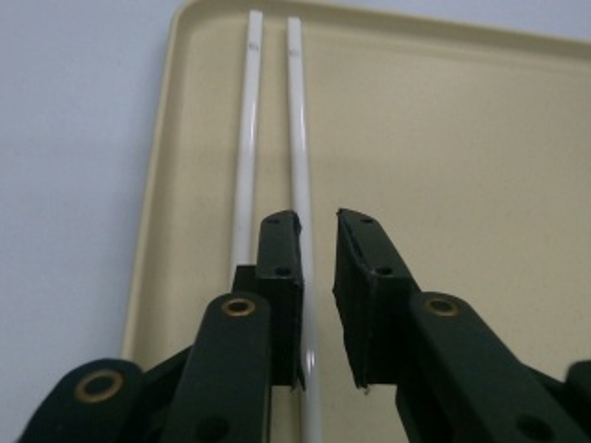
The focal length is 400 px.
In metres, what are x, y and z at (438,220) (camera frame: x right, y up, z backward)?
(0.056, 0.000, -0.159)

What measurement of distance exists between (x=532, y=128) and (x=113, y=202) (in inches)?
7.88

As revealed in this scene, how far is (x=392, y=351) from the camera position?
73 mm

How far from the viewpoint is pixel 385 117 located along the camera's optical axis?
18.7 cm

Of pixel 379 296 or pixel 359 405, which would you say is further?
pixel 359 405

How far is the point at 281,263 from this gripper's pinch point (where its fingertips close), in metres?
0.032

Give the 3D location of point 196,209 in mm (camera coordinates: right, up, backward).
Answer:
(-34, 4, -138)

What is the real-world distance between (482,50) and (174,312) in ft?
0.736

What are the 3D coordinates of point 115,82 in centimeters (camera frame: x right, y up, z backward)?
(-7.6, 5.9, -16.5)

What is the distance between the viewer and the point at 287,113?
0.174 meters

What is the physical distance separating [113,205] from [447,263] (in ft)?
0.394

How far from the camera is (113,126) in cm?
15.2

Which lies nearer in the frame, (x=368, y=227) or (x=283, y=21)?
(x=368, y=227)

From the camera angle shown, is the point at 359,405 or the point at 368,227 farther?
the point at 359,405

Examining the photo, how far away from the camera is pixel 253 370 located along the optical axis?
0.056 meters

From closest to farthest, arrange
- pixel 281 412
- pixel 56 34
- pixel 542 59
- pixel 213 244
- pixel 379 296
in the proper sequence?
pixel 379 296
pixel 281 412
pixel 213 244
pixel 56 34
pixel 542 59

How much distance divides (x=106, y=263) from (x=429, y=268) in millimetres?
109

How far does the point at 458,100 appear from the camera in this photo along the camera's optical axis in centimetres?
20.6

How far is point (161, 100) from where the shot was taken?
14.6cm

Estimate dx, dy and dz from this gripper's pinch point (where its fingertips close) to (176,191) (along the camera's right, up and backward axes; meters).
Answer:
(-0.046, 0.018, -0.026)

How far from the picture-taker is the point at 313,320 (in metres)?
0.108

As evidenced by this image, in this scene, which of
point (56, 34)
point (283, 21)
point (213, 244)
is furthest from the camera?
point (283, 21)

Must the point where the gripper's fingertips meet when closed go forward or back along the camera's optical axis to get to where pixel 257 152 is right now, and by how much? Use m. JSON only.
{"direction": "forward", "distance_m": 0.045}

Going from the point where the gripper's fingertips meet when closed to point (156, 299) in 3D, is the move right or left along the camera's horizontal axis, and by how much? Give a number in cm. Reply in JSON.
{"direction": "left", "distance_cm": 4.5}

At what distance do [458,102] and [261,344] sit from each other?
0.610ft

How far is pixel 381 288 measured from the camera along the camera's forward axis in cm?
7.2

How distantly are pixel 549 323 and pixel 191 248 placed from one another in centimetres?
12.7
